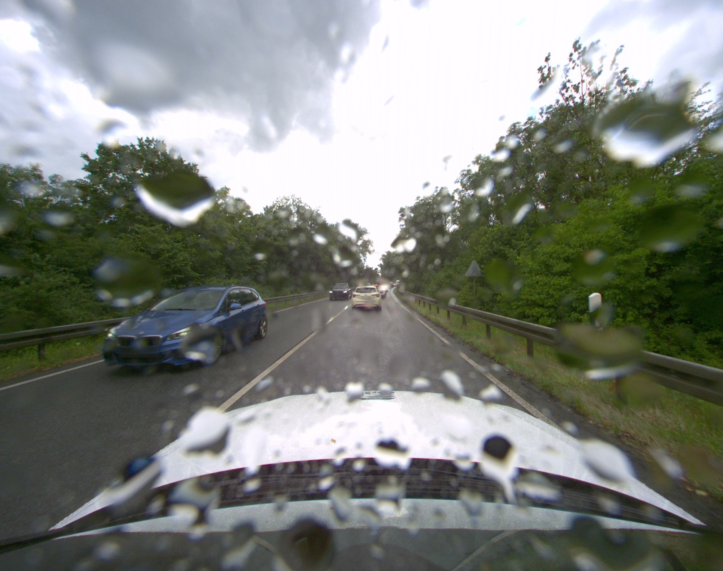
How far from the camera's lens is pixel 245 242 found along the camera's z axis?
24.4 metres

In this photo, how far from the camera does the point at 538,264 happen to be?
9.07 m

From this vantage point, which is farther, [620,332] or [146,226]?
[146,226]

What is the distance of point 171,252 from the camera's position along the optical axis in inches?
577

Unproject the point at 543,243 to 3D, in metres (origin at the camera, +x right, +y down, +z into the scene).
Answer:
(5.83, -1.34, 9.20)

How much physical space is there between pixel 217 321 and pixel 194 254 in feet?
40.8

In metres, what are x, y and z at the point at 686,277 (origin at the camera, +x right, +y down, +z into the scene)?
(5.96, -0.14, 5.21)

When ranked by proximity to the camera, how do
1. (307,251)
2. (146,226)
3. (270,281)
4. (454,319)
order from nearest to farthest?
(454,319)
(146,226)
(270,281)
(307,251)

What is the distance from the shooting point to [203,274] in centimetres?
1604

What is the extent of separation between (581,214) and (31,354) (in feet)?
51.2

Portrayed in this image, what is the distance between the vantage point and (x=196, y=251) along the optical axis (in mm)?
16367

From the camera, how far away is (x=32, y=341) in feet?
19.1

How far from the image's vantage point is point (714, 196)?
5.22 meters

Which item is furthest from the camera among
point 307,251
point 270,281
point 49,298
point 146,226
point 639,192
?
point 307,251

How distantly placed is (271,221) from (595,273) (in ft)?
101

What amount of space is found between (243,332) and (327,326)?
387 cm

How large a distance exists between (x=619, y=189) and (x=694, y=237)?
2.80 metres

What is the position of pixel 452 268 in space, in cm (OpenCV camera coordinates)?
(737, -133, 2337)

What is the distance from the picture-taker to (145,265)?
37.8ft

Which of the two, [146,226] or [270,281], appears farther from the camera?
[270,281]

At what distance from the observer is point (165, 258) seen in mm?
14492

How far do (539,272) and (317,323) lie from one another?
26.0 ft

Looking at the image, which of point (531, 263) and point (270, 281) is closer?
point (531, 263)
